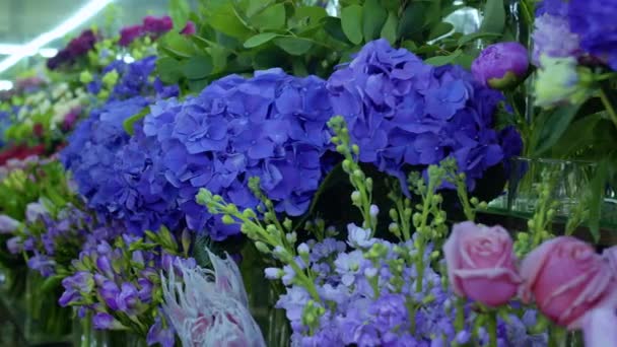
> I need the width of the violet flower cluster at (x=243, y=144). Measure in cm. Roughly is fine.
Best guess: 17 cm.
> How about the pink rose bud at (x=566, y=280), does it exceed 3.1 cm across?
Yes
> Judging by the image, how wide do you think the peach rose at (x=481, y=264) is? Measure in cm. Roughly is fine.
My estimate is 5 cm.
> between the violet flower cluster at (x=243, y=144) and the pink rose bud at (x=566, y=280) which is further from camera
The violet flower cluster, by depth.
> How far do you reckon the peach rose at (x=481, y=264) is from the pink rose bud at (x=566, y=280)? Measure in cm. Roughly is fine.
approx 6 cm
